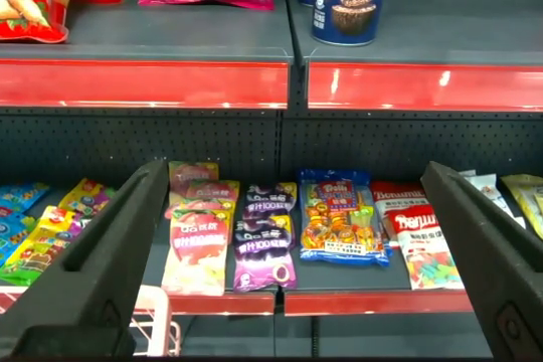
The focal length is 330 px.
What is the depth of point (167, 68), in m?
0.277
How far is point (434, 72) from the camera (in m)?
0.282
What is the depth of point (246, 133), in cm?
68.3
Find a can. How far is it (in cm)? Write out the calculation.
Location: (346, 18)
Edge pixels: (312, 22), (377, 22)
Span in pixels = 377 - 312 = 65 px
True span ≈ 6.2 cm
Depth = focal length * true span / span in pixels = 330 * 6.2 / 65 = 31.5 cm
